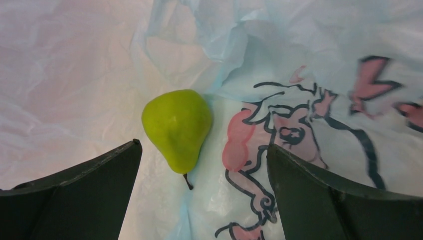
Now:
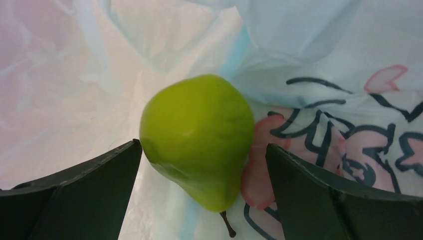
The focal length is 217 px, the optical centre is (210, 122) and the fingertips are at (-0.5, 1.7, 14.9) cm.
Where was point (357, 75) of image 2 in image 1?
[289, 75]
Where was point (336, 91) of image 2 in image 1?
[280, 87]
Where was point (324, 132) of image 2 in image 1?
[273, 118]
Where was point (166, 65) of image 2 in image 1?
[177, 82]
